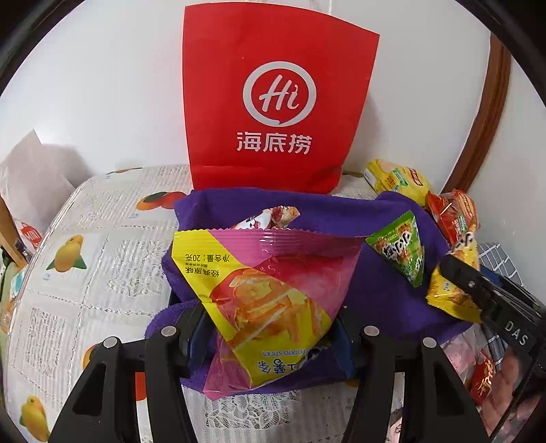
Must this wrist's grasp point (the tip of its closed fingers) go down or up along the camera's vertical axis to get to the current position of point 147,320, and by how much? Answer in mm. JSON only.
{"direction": "down", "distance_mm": 44}

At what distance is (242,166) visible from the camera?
27.0cm

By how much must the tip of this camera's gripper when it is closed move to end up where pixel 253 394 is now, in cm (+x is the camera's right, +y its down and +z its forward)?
(-1.3, 8.9, 0.0)

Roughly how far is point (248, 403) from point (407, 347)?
4.99 inches

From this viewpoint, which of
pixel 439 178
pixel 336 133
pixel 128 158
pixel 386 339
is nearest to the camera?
pixel 386 339

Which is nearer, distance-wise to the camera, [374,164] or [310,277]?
[310,277]

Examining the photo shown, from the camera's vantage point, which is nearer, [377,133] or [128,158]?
[128,158]

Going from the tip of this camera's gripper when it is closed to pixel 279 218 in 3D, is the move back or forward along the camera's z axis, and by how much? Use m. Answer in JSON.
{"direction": "forward", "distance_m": 0.053}

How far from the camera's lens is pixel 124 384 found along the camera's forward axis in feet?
0.161

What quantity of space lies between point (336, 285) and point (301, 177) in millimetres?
223

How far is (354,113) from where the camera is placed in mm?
222

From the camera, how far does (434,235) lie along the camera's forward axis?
0.787 feet

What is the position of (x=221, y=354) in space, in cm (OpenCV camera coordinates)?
(-2.4, 5.9, 9.1)

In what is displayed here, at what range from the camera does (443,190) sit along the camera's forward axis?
1.597 feet

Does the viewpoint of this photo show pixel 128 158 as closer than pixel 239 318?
No

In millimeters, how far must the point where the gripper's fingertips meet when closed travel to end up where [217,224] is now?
132

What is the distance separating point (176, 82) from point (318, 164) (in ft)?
0.883

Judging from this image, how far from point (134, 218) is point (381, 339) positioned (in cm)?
30.5

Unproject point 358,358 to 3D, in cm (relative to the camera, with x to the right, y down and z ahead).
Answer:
(3.4, 4.7, 6.6)

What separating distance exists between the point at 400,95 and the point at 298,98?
0.276 meters

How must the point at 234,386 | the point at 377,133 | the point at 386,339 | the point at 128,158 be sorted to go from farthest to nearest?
the point at 377,133 > the point at 128,158 > the point at 234,386 > the point at 386,339

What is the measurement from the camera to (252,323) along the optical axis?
0.084 m

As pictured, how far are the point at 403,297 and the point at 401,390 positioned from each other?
10.9cm

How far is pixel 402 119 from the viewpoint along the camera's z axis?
33.2cm

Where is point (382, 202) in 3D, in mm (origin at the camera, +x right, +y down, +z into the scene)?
(167, -51, 281)

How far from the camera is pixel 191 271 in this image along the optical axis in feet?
0.311

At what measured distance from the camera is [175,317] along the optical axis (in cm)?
13.4
